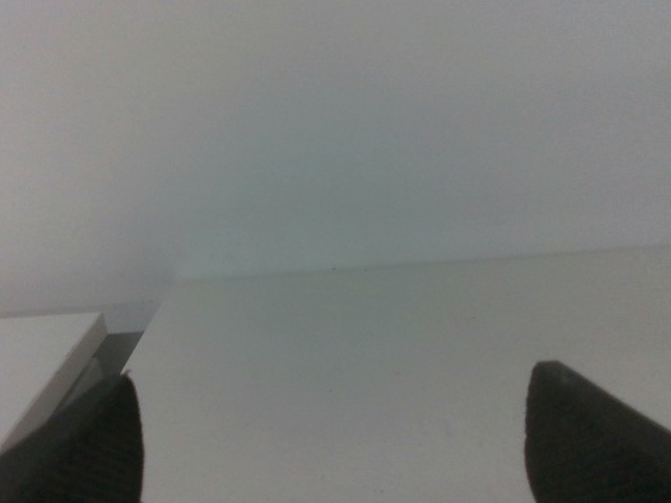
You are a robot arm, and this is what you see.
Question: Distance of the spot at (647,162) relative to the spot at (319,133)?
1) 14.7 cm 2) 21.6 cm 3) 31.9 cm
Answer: 3

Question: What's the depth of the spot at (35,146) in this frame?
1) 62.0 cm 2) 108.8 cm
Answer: 1

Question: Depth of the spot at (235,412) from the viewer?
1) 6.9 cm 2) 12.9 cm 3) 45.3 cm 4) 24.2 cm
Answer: 3

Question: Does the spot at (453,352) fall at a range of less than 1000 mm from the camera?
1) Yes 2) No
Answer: 1

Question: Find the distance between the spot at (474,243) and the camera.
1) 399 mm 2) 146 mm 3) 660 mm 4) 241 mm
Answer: 3

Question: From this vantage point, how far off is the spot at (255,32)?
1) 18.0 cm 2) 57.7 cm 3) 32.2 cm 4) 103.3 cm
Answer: 2

